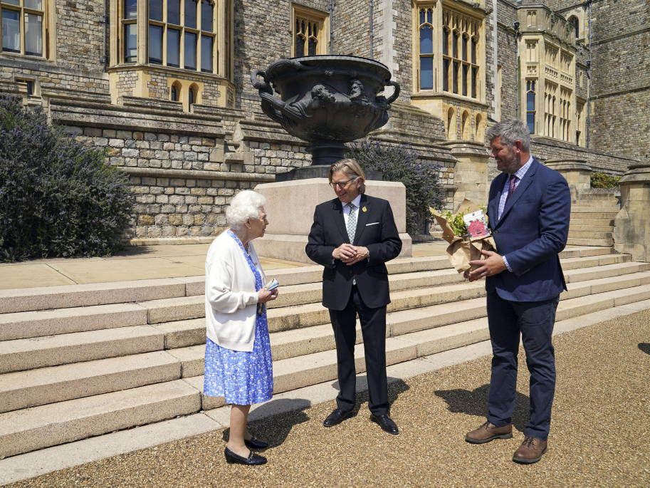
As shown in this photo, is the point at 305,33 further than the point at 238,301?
Yes

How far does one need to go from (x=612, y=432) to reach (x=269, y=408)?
2178 mm

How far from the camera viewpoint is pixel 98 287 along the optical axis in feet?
13.3

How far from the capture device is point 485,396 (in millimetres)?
3474

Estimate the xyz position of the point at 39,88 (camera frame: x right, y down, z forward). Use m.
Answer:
(-8.44, -4.59, 13.82)

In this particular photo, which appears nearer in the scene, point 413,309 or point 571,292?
point 413,309

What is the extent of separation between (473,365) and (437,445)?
1.63 meters

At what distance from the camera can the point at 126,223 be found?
7396mm

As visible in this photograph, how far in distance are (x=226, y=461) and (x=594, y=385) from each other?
2.90 m

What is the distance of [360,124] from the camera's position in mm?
6342

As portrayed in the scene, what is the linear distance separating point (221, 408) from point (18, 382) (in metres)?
1.25

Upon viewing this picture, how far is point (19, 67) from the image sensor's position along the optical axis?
14604mm

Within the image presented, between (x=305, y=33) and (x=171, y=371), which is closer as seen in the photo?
(x=171, y=371)

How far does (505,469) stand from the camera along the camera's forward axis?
2452mm

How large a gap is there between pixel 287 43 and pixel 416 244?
13754mm

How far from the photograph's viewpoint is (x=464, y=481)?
2314 mm

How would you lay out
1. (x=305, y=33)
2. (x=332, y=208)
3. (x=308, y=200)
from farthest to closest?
1. (x=305, y=33)
2. (x=308, y=200)
3. (x=332, y=208)

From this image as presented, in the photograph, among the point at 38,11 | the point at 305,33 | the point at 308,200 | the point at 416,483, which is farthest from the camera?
the point at 305,33

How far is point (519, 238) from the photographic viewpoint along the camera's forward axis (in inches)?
104

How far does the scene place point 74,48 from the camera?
15.4 metres

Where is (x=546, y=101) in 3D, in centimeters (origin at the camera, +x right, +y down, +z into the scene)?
(1428, -918, 2974)

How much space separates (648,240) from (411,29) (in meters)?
14.1

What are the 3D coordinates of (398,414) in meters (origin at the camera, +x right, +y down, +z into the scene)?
(0.49, 1.15, 3.11)
